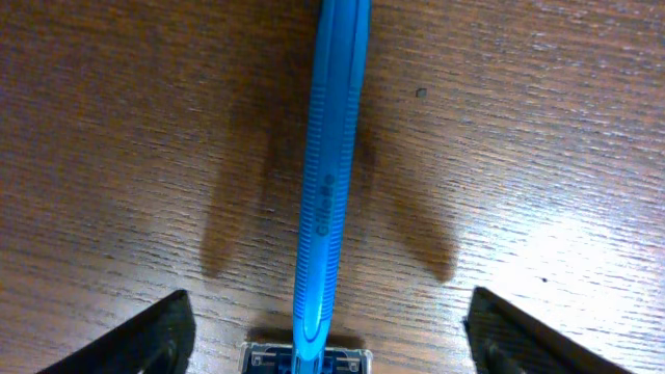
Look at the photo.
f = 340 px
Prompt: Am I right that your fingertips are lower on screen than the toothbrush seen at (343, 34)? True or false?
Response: True

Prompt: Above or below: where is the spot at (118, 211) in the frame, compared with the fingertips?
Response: Above

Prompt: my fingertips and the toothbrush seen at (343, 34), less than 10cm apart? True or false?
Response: True

